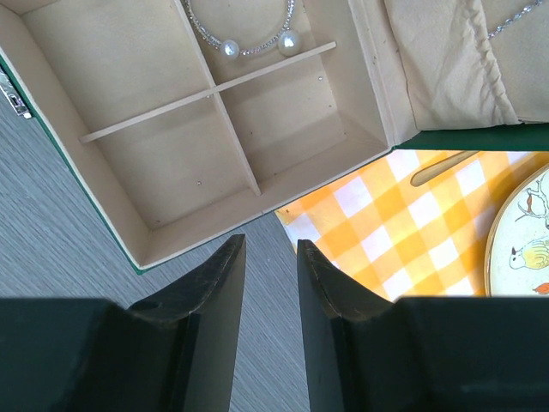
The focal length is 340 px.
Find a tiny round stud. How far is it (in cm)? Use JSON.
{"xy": [290, 43], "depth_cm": 21.5}
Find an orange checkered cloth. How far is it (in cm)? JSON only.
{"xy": [405, 239], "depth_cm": 29.5}
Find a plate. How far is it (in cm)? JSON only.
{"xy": [517, 249], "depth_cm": 32.4}
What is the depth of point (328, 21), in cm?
19.9
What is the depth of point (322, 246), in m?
0.27
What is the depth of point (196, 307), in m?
0.07
